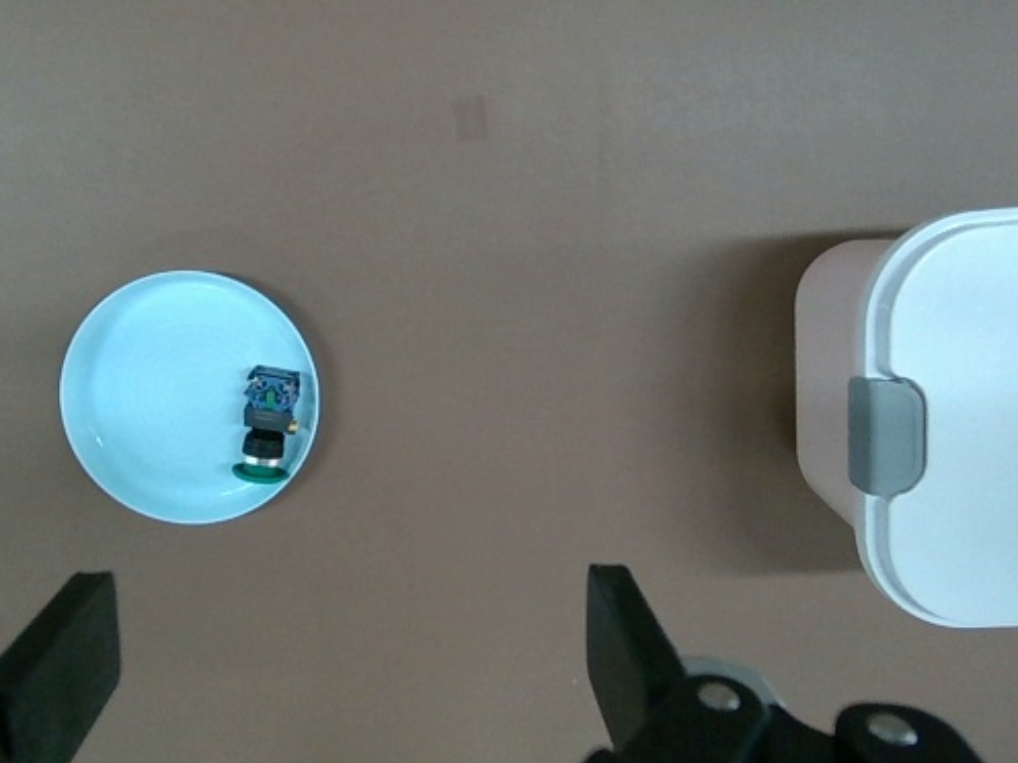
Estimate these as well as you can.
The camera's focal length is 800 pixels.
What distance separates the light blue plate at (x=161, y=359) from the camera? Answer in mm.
577 millimeters.
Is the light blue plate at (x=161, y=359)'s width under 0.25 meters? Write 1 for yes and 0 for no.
1
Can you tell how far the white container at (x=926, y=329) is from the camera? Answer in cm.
42.2 centimeters.
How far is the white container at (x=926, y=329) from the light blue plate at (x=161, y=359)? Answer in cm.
48.3 centimeters.
